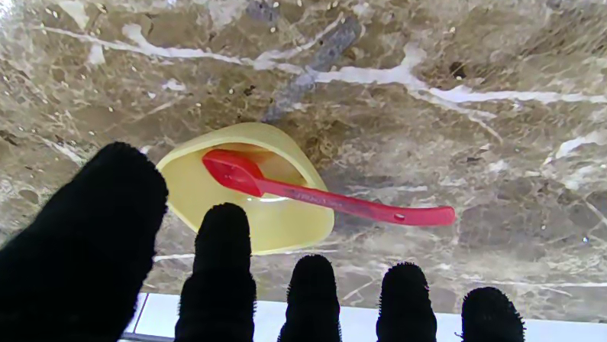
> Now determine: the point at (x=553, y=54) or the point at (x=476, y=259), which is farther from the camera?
the point at (x=476, y=259)
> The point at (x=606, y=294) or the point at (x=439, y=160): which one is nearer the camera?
the point at (x=439, y=160)
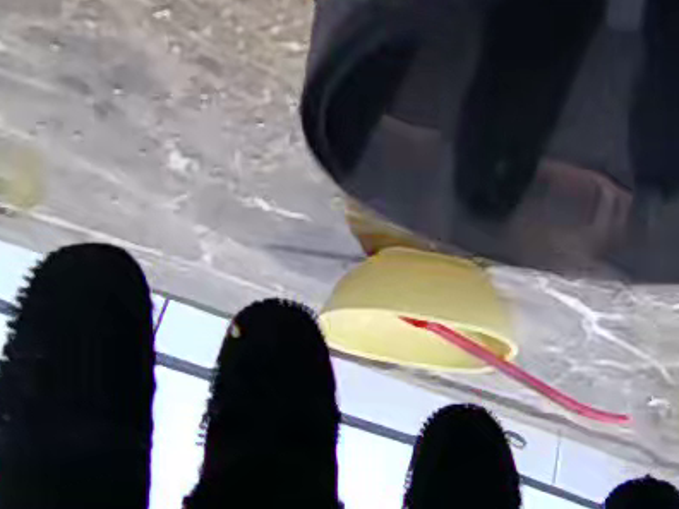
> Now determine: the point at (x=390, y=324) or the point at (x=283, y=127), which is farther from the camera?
the point at (x=390, y=324)
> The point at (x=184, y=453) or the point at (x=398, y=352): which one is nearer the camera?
the point at (x=398, y=352)
